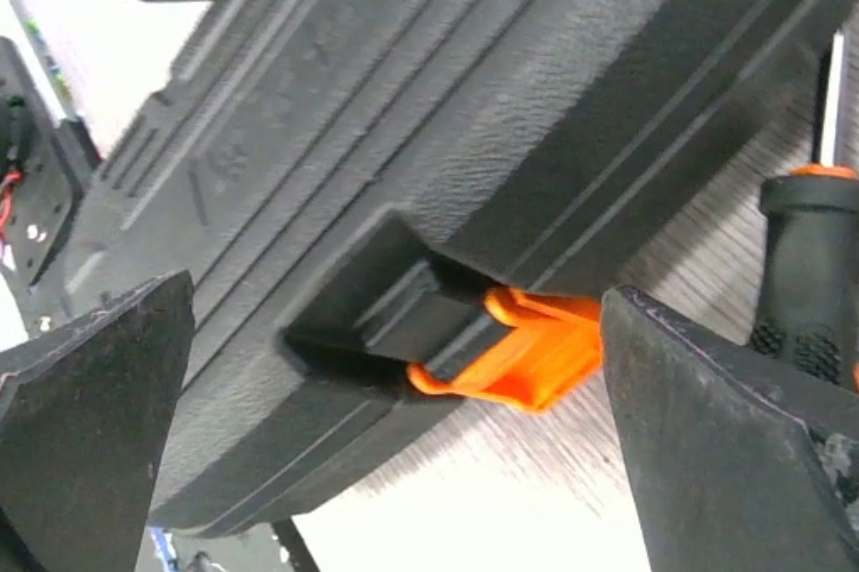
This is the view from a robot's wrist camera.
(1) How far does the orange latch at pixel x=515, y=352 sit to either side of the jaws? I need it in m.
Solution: Right 0.029 m
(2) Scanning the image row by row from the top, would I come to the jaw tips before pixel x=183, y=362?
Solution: Yes
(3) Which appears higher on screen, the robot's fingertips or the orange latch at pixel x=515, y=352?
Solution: The robot's fingertips
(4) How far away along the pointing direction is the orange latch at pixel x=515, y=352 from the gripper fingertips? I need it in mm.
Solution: Approx. 5 mm
